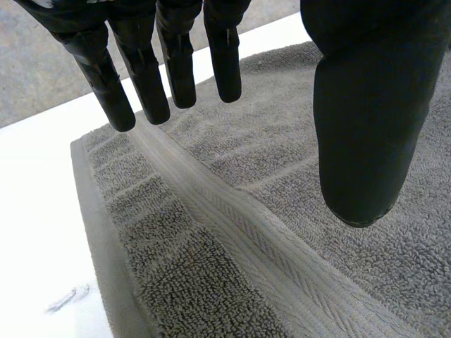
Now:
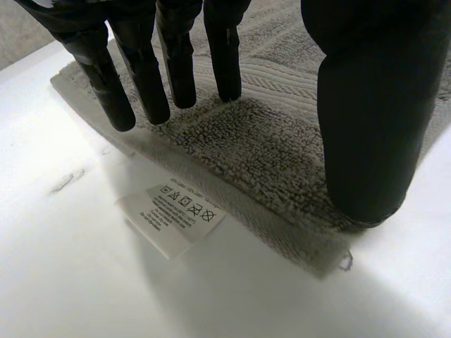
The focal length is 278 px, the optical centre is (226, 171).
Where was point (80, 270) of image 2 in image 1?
out of view
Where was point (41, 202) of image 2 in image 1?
[34, 323]
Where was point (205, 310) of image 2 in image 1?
out of view
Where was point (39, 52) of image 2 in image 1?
[67, 105]
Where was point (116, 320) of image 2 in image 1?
out of view
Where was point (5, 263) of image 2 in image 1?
out of view
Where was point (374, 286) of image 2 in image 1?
out of view
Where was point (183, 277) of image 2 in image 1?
out of view
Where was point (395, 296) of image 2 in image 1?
out of view
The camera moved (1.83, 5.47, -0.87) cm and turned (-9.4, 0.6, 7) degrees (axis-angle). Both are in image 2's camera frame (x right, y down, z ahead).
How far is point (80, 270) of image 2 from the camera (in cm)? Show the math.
In image 1: out of view, so can't triangulate
Depth by eye: about 13.3 cm
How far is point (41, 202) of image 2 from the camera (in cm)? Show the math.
In image 1: (34, 323)
Lens distortion: small
Without the rotation = (34, 323) rotated by (9.4, -0.6, -7) degrees = (61, 289)
Parallax in y = 289 - 202 = 87 px
Pixels from centre = 289 - 171 = 118 px
Depth = (focal length * move down - pixels from centre * move ahead) / parallax = (278 * 5.47 - 118 * (-0.87)) / 87 = (1520.66 - (-102.66)) / 87 = 1623.32 / 87 = 18.7 cm
